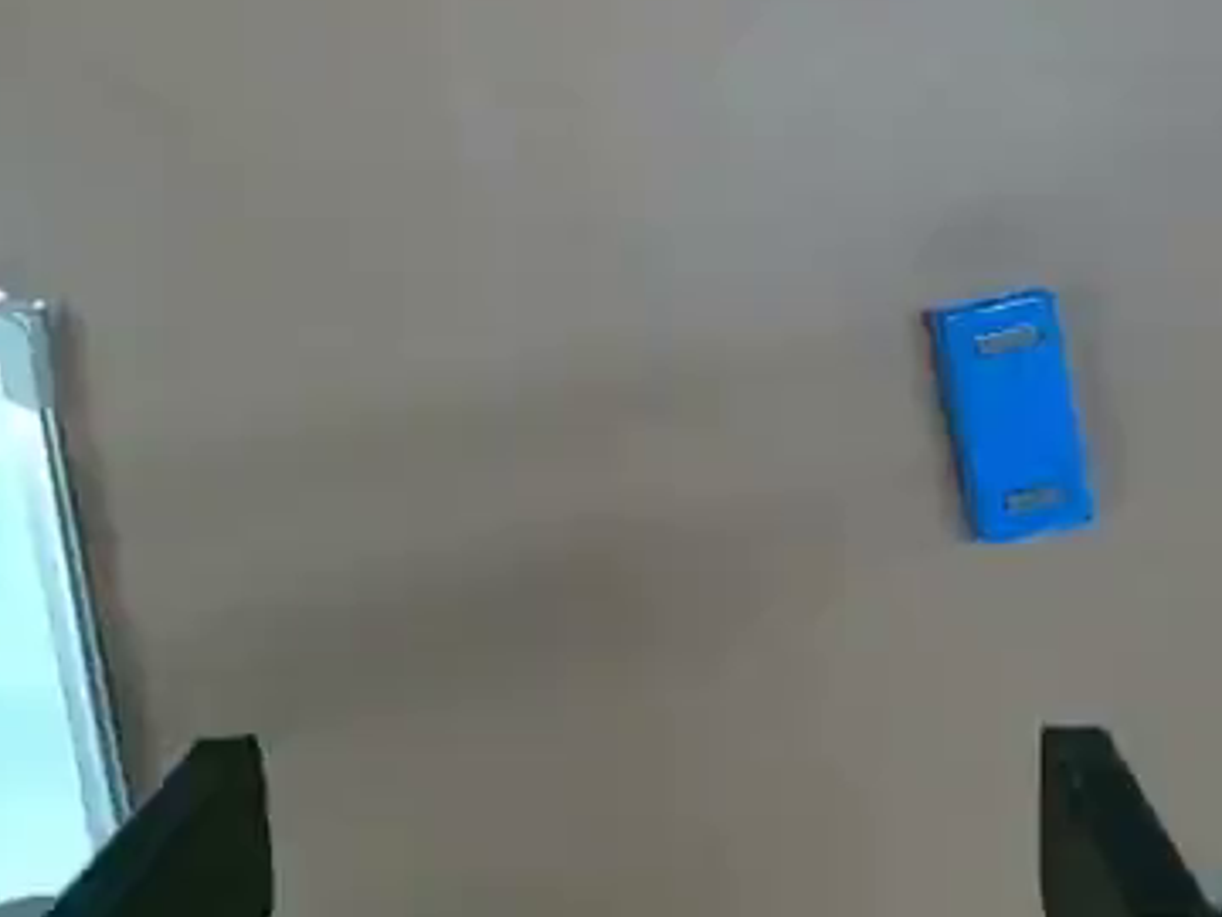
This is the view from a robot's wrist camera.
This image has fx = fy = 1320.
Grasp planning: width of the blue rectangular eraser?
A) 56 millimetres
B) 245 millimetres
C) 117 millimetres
A) 56 millimetres
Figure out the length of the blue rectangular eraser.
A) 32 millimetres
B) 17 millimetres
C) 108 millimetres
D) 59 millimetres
C) 108 millimetres
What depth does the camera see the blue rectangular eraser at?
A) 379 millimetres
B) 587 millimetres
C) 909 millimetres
B) 587 millimetres
